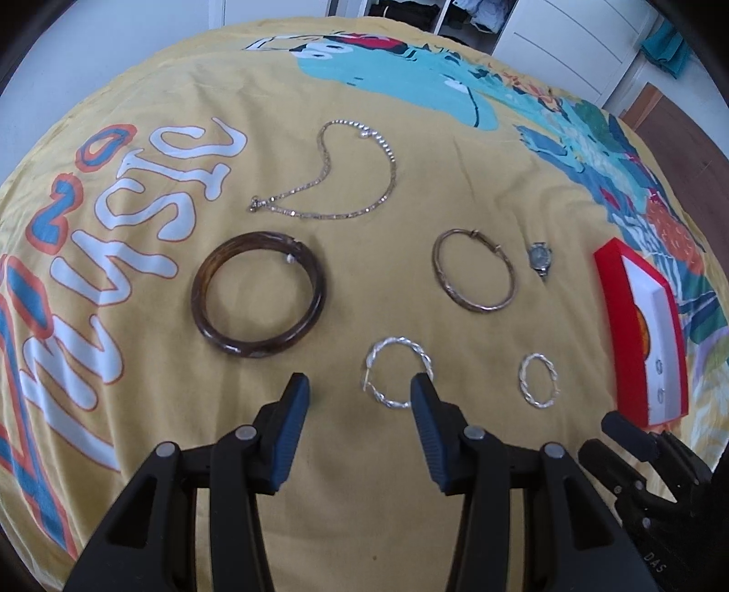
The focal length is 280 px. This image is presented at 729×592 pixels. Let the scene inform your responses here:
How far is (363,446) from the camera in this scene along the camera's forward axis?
0.123 metres

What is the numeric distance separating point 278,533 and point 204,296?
0.128 m

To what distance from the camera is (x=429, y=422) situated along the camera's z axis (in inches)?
3.42

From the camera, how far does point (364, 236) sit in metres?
0.178

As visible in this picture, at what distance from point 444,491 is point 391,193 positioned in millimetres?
195

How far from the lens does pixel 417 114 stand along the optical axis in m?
0.260

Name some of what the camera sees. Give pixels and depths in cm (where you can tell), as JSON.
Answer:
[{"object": "fine chain necklace", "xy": [393, 171]}, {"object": "twisted silver hoop", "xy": [397, 379]}, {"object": "yellow bedspread", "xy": [319, 524], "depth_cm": 10.1}, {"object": "thin bronze bangle", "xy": [474, 283]}, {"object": "small wristwatch", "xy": [540, 257], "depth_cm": 20.9}, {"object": "dark brown bangle", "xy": [259, 301]}]

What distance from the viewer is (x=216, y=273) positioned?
145 millimetres

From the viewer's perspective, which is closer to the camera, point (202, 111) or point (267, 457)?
point (267, 457)

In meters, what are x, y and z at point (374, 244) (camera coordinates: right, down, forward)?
(0.008, -0.040, 0.177)

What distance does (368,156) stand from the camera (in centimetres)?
21.3

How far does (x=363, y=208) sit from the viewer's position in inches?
7.45

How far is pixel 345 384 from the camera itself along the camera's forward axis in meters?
0.135

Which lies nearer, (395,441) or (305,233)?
(395,441)

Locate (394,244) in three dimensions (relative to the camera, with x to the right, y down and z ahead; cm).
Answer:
(2.2, -4.1, 18.1)

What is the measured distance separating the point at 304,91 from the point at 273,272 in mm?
249

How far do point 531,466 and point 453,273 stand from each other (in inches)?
5.46
